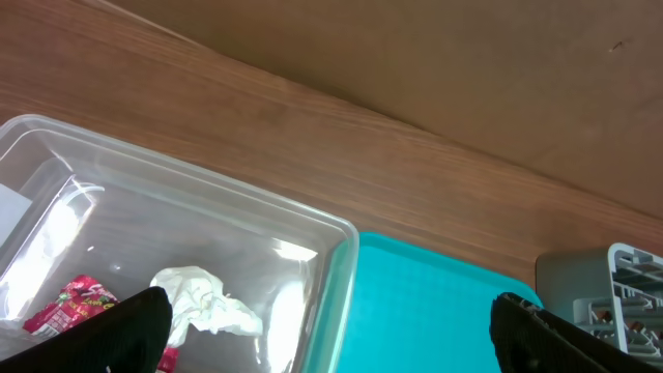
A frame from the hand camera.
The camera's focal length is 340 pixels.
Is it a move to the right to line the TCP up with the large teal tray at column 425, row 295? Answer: yes
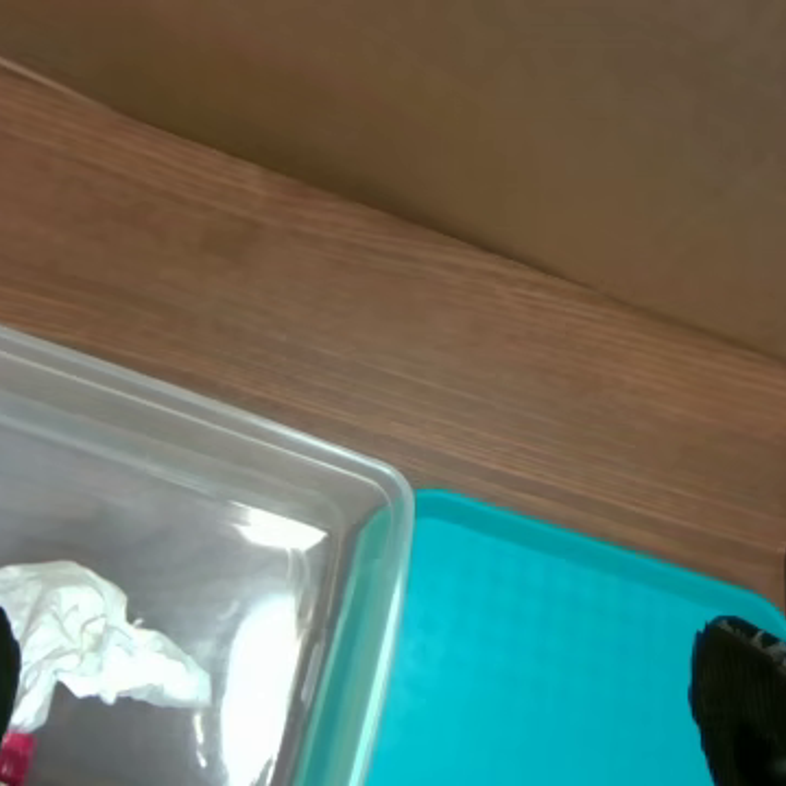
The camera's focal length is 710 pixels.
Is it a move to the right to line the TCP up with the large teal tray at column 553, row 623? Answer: yes
